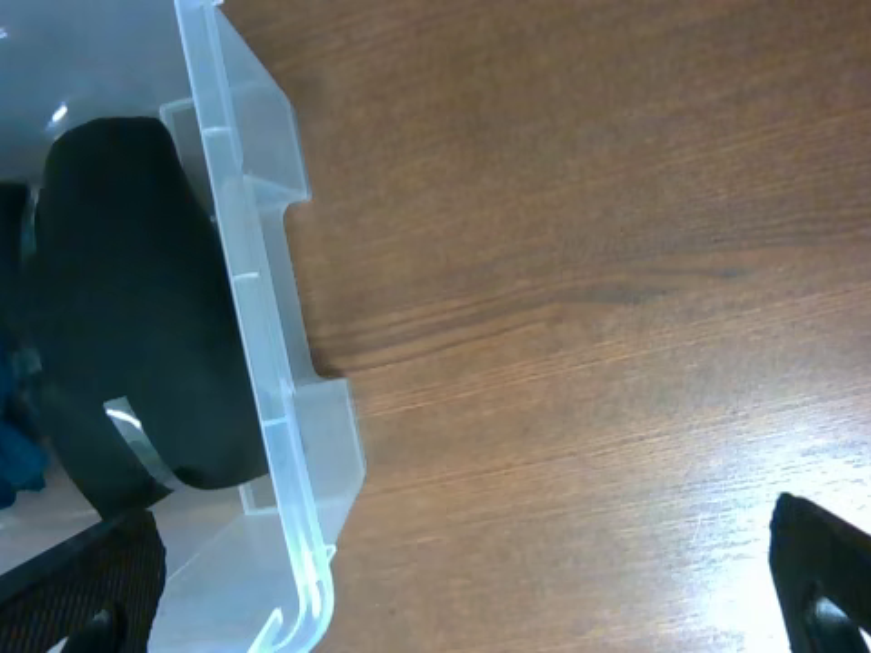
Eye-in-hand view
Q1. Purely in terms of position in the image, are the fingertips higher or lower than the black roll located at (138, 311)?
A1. lower

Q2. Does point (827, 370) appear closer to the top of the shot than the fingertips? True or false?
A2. true

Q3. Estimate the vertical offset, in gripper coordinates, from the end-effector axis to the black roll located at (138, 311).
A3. down 3.4 cm

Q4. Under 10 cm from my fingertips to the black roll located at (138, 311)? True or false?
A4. false

